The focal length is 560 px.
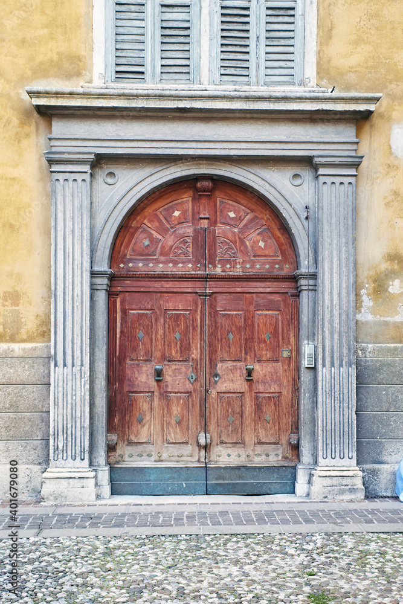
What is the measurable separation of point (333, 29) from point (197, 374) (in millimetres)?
4169

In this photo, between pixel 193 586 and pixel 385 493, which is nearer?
pixel 193 586

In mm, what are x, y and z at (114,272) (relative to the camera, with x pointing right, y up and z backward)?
(-989, 333, -6312)

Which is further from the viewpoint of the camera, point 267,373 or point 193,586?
point 267,373

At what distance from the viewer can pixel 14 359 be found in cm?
607

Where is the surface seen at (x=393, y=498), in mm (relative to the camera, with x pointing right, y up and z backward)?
(2094, -2150, -6070)

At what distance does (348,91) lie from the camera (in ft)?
20.4

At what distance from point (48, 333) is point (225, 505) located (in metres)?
2.65

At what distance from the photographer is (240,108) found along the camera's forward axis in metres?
5.98

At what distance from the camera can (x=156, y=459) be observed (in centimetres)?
625

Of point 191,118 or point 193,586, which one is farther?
point 191,118

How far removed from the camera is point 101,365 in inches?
239

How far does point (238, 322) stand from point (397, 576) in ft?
10.00

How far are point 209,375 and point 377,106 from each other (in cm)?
358

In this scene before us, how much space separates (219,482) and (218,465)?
0.19 metres

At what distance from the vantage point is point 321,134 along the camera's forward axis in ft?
20.2

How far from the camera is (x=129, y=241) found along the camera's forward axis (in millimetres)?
6371

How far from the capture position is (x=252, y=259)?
21.0ft

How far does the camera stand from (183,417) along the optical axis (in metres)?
6.28

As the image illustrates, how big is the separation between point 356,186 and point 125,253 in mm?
2706

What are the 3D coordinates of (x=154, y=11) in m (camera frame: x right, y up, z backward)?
(-0.52, 3.24, -6.18)
